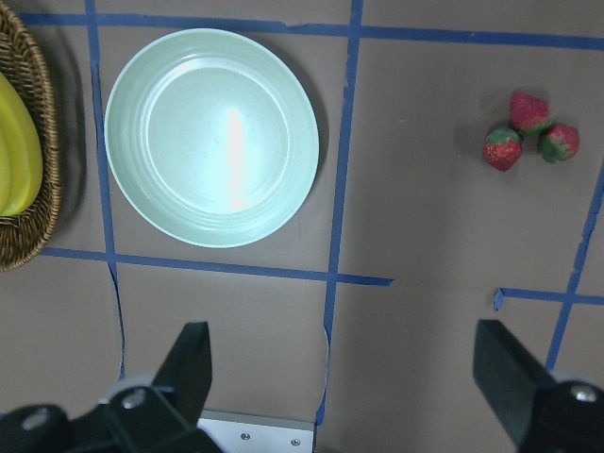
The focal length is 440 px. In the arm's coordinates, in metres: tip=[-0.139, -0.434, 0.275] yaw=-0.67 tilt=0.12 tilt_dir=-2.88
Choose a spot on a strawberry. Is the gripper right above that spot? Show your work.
Strawberry: pixel (502, 148)
Spot straight below the gripper: (348, 178)
Offset right in the image ≈ 0.131 m
Offset up in the image ≈ 0.031 m
Image right, in the arm's axes = (cos(yaw), sin(yaw)) = (cos(-0.67), sin(-0.67)) = (0.784, -0.621)
Image up, in the arm's axes = (-sin(yaw), cos(yaw)) = (0.621, 0.784)
Move = offset right · image right + offset up · image up = 0.131 · (0.784, -0.621) + 0.031 · (0.621, 0.784) = (0.122, -0.057) m
Target = tip + move = (-0.139, -0.434) + (0.122, -0.057) = (-0.017, -0.491) m
Length of the move = √(0.122² + (-0.057)²) = 0.135 m
Lined up (within 0.02 m)? 0.135 ≥ 0.02, so no
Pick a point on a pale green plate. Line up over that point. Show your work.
Pale green plate: pixel (212, 137)
Spot straight below the gripper: (348, 178)
Offset right in the image ≈ -0.128 m
Offset up in the image ≈ 0.041 m
Image right, in the arm's axes = (cos(yaw), sin(yaw)) = (cos(-0.67), sin(-0.67)) = (0.784, -0.621)
Image up, in the arm's axes = (-sin(yaw), cos(yaw)) = (0.621, 0.784)
Move = offset right · image right + offset up · image up = -0.128 · (0.784, -0.621) + 0.041 · (0.621, 0.784) = (-0.075, 0.112) m
Target = tip + move = (-0.139, -0.434) + (-0.075, 0.112) = (-0.214, -0.322) m
Length of the move = √((-0.075)² + 0.112²) = 0.135 m
Lined up already (within 0.02 m)? 0.135 ≥ 0.02, so no
